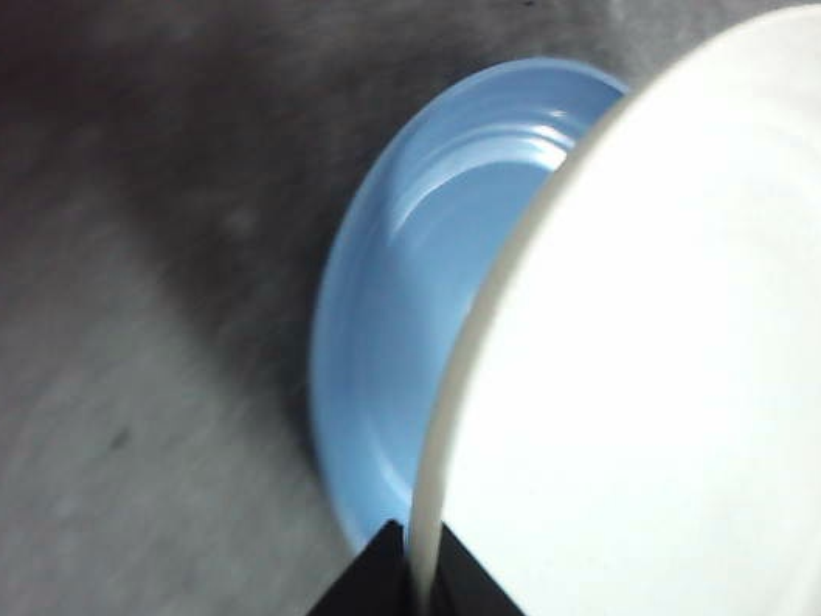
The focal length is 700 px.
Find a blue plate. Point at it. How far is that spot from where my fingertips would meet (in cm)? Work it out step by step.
Where the fingertips would meet: pixel (422, 540), depth ≈ 12.3 cm
Blue plate: pixel (430, 216), depth ≈ 23.8 cm
Forward = object depth - fingertip depth = 23.8 - 12.3 = 11.5 cm
Right of the fingertips ≈ 0.4 cm
Down from the fingertips ≈ -8.2 cm
Straight-line distance = √(forward² + right² + down²) = √(11.5² + 0.4² + (-8.2)²) = 14.1 cm
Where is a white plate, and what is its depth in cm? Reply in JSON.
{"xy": [661, 455], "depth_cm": 15.1}
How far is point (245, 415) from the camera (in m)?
0.219
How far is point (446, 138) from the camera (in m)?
0.229
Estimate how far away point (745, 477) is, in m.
0.176
